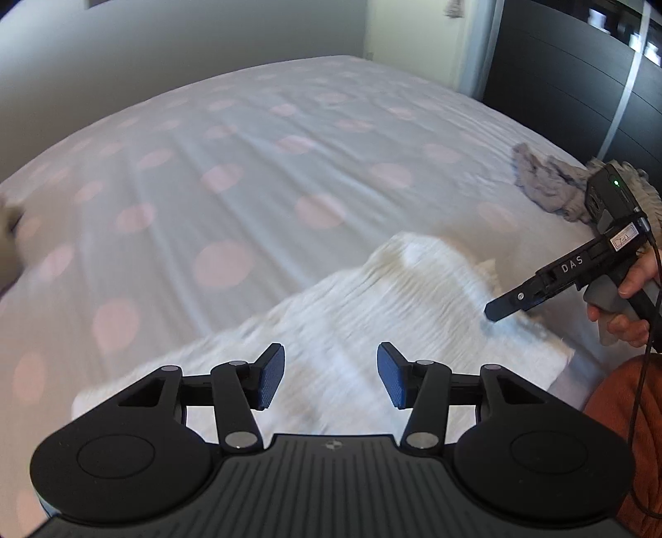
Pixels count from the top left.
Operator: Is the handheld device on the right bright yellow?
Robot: No, the handheld device on the right is black.
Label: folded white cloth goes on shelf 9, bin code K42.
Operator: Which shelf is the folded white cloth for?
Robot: The label says it goes on shelf 9.
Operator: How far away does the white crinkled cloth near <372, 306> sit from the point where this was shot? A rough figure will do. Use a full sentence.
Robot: By my estimate, the white crinkled cloth near <372, 306> is 310mm from the camera.
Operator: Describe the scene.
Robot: A bed with a dotted cover fills most of the view, with a white textured cloth lying on it and crumpled fabric near the far right edge. A black gripper with blue-grey tips is in the foreground. On the right, a hand holds another black handheld device.
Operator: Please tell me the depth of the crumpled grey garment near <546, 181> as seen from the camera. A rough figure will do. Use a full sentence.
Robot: The depth at the crumpled grey garment near <546, 181> is 449mm.
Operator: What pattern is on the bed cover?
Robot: It has pale pink polka dots on a light grey background.
